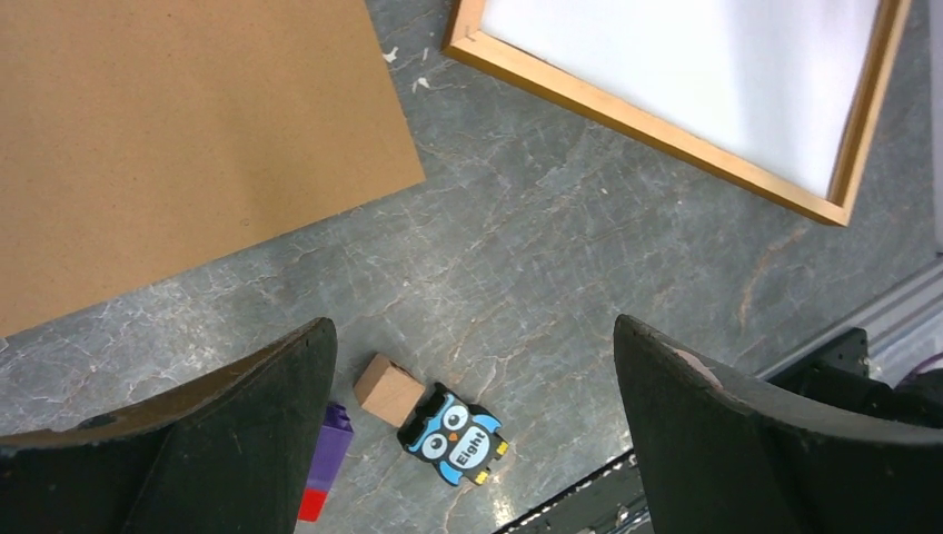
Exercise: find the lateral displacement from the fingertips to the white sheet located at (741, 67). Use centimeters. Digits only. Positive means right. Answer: 23.0
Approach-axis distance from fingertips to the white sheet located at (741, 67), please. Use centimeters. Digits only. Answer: 31.4
